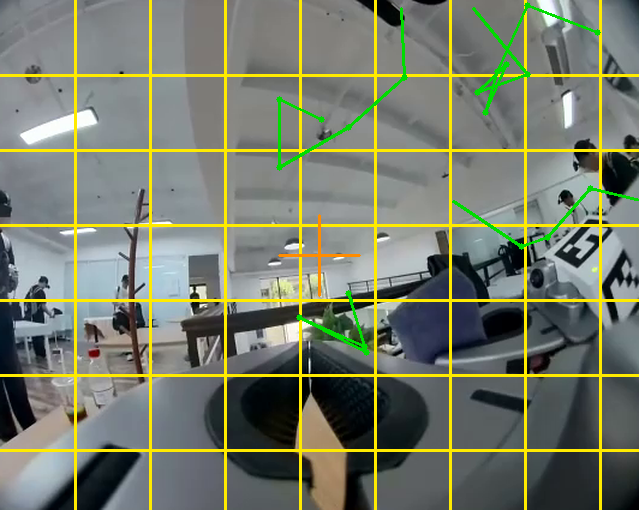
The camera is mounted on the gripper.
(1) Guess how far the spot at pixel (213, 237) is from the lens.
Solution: 4.89 m
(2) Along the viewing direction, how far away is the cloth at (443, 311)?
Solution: 0.12 m
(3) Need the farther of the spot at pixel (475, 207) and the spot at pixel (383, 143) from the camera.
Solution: the spot at pixel (475, 207)
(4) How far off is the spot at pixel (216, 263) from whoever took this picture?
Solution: 4.95 m
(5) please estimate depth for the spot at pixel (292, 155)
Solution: 3.27 m
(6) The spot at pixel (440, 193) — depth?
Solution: 5.13 m
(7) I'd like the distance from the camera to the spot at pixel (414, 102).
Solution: 2.27 m
